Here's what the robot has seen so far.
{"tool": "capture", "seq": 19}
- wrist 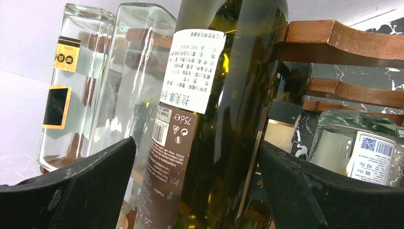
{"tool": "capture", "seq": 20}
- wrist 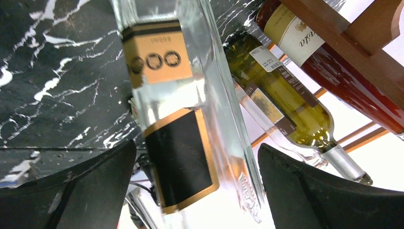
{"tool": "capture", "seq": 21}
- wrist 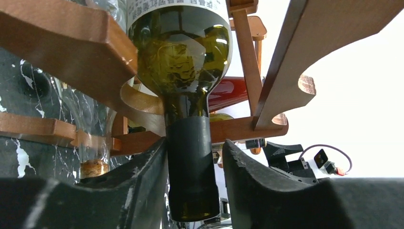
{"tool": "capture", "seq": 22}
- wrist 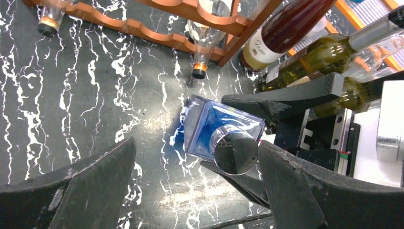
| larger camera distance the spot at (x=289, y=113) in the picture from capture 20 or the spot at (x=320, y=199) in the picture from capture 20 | The spot at (x=289, y=113) in the picture from capture 20. |
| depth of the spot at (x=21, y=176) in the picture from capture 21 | 187 millimeters. |
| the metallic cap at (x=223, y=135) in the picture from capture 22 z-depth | 155 millimeters. |
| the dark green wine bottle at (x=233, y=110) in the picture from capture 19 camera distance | 115 millimeters. |
